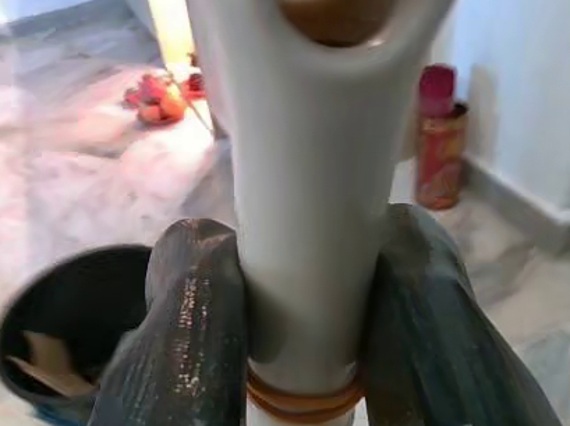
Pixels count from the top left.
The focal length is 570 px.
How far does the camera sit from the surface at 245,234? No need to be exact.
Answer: The z-distance from the camera to the surface at 245,234 is 8 centimetres.
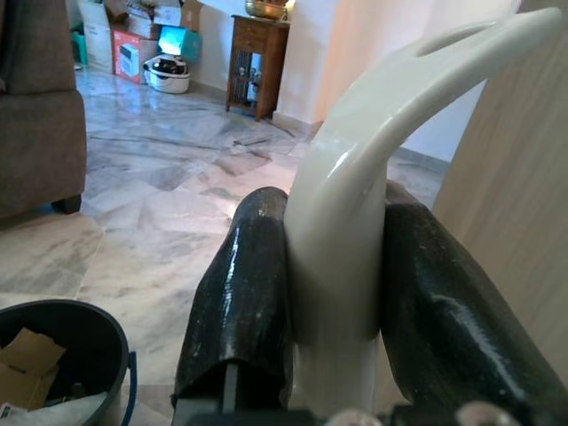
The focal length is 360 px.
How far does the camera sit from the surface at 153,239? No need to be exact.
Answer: The z-distance from the camera to the surface at 153,239 is 125 centimetres.
